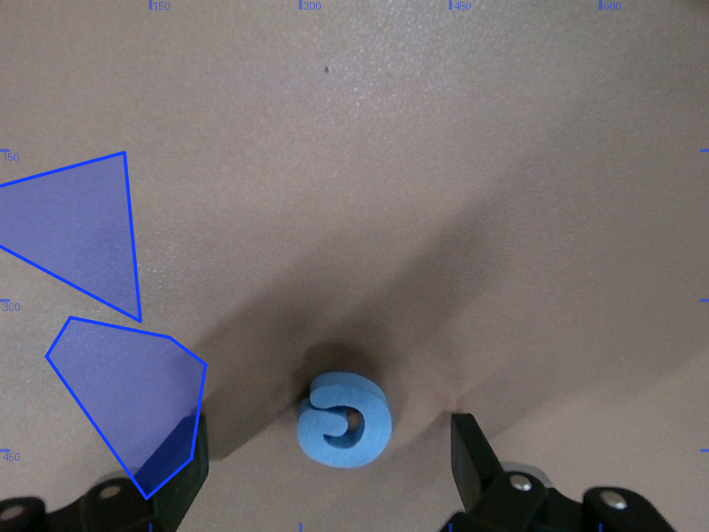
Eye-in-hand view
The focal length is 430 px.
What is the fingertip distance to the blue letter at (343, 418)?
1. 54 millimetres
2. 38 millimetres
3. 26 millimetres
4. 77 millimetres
3. 26 millimetres

